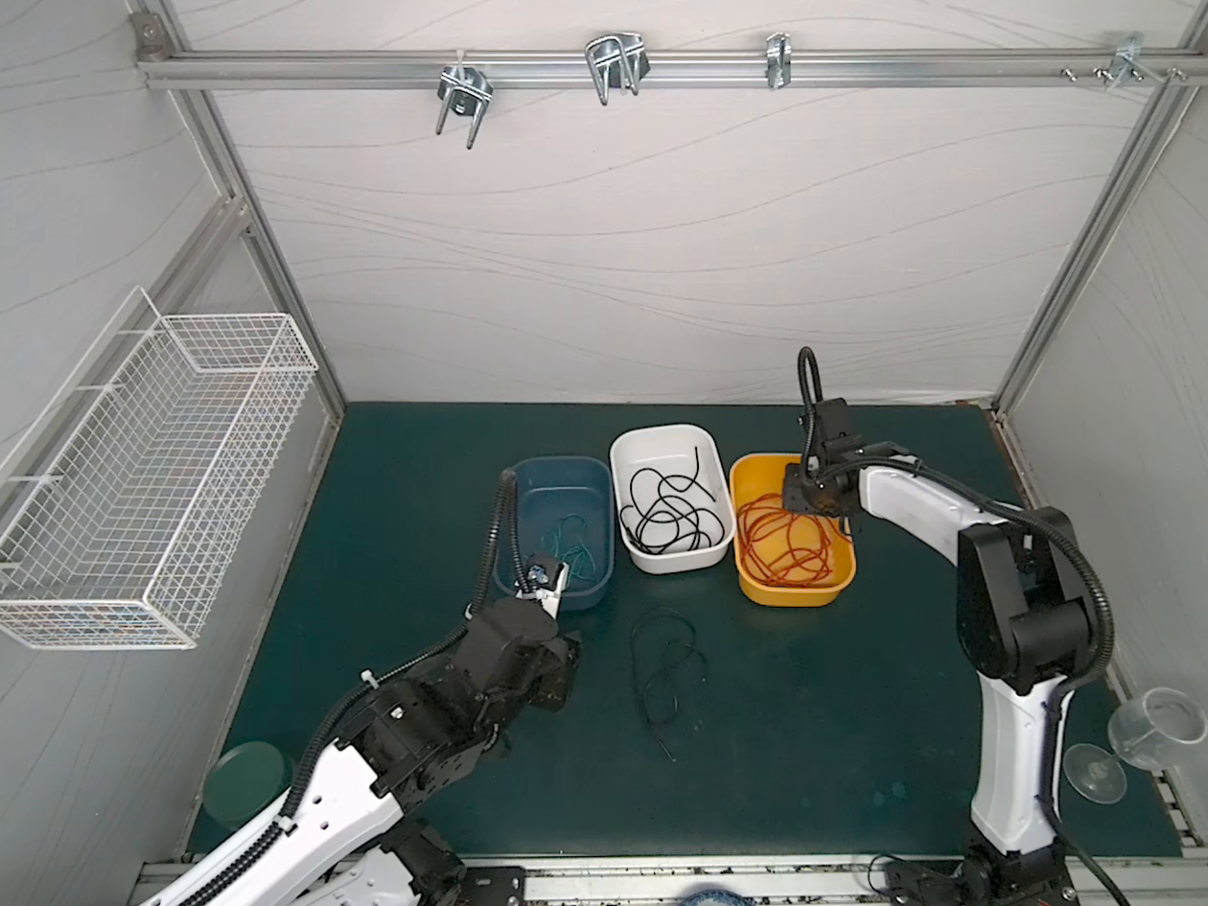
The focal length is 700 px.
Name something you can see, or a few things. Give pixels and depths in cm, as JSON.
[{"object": "black cable", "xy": [643, 669], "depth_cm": 93.9}, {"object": "wine glass", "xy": [1092, 772], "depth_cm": 83.5}, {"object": "clear glass jar", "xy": [1132, 732], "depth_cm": 73.2}]
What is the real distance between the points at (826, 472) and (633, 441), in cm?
39.0
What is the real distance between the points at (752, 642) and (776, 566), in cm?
12.0
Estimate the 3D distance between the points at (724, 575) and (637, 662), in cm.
17.9
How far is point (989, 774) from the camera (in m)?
0.65
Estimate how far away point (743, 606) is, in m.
0.99
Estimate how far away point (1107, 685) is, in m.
0.92
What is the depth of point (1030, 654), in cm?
56.1
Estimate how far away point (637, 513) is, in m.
1.06
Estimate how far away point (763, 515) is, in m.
1.08
